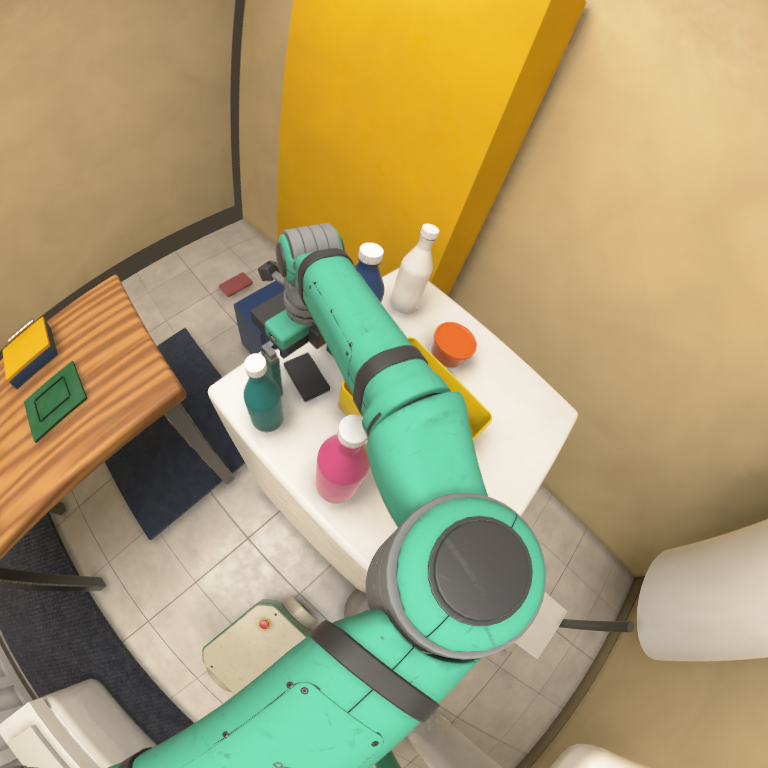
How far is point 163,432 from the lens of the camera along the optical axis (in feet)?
4.236

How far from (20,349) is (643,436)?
1.964 m

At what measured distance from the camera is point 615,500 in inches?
49.34

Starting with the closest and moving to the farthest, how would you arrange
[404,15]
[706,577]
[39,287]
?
[404,15] < [706,577] < [39,287]

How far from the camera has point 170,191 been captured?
5.539 feet

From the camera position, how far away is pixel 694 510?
930 mm

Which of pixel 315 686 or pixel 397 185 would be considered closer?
pixel 315 686

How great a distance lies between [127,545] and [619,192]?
2.105 meters

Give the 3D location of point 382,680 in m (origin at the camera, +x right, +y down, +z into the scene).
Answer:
(-0.001, 0.151, 0.128)

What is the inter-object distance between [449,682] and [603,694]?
176.6 centimetres

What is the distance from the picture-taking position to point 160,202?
1.688m

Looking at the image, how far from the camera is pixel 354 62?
0.676 meters

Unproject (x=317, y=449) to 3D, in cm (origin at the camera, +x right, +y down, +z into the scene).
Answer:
(-11.5, 11.3, 57.7)

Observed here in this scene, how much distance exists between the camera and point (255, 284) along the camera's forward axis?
1.844m

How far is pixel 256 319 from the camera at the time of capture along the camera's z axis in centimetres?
69.6

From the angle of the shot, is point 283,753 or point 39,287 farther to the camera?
point 39,287

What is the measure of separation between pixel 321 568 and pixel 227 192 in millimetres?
2474

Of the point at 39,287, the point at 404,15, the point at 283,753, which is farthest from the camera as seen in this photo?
the point at 39,287

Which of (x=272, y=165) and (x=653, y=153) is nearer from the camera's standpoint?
(x=653, y=153)

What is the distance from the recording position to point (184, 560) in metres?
1.083

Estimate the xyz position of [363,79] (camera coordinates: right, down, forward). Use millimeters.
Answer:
(-59, -872, 705)

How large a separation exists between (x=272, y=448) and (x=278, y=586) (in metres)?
0.912

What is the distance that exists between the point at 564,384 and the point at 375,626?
1231mm
